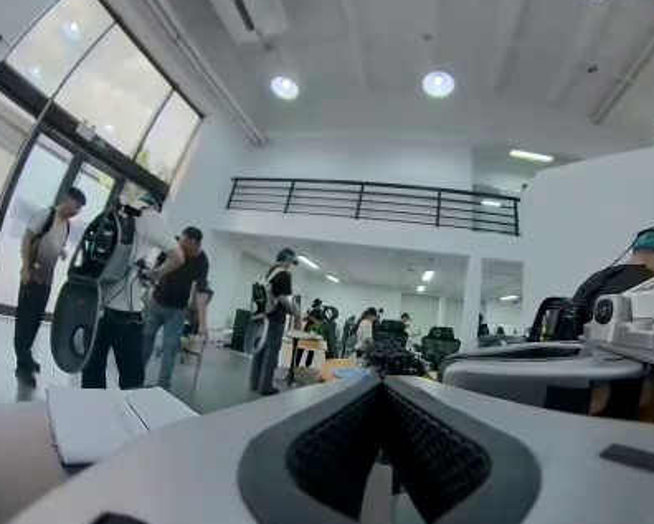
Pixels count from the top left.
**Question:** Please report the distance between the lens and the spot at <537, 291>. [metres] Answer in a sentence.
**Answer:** The spot at <537, 291> lies at roughly 2.84 meters from the camera.

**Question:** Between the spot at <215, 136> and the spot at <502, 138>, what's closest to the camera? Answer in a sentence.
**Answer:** Comparing the spot at <215, 136> with the spot at <502, 138>, the nearer to the camera is the spot at <502, 138>.

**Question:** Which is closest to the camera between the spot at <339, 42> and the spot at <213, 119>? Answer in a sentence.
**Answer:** Looking at the spot at <339, 42> and the spot at <213, 119>, the camera sits closer to the spot at <339, 42>.

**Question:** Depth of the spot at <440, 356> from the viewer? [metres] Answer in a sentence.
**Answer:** The camera is separated from the spot at <440, 356> by 2.73 meters.

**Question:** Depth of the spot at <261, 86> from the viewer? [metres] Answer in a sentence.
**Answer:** The spot at <261, 86> sits 4.91 meters from the camera.

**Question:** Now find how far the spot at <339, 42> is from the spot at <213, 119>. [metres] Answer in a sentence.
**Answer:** From the spot at <213, 119> to the spot at <339, 42> it is 2.89 meters.

